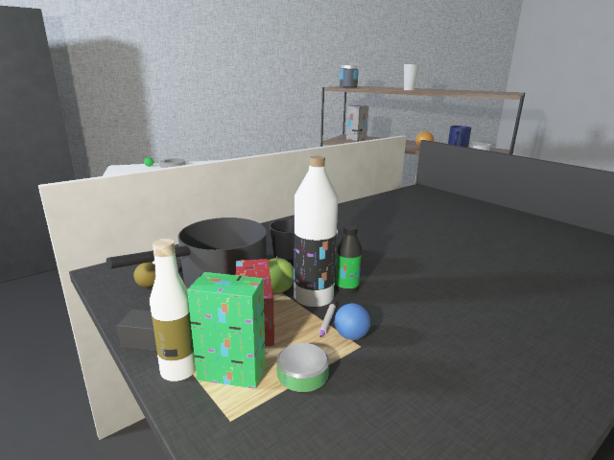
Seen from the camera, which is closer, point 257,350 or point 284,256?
point 257,350

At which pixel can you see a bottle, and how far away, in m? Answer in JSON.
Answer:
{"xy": [315, 237], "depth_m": 0.811}

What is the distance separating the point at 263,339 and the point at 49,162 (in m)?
2.092

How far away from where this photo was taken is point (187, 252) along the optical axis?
867 millimetres

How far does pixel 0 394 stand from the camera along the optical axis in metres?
1.486

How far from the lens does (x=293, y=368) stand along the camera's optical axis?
64.1 cm

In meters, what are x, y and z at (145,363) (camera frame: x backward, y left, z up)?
(-0.697, 0.276, -0.228)

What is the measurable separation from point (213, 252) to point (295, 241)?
0.175 metres

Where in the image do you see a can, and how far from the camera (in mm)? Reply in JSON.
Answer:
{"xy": [302, 367], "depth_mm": 643}

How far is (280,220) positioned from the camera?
105.3 cm

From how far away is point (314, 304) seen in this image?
0.868 metres

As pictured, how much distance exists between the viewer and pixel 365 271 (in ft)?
3.357

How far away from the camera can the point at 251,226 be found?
102.4 centimetres

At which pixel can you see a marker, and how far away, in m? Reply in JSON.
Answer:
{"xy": [327, 318], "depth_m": 0.807}

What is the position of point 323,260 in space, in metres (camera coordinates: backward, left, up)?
(-0.833, -0.034, -0.062)

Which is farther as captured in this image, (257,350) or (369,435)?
(257,350)

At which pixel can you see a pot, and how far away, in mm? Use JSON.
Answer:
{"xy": [211, 240], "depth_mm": 1042}

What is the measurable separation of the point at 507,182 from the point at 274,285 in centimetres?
105.3

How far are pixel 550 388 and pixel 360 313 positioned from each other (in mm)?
323

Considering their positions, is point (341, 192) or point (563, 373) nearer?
point (563, 373)

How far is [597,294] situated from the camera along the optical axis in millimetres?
936
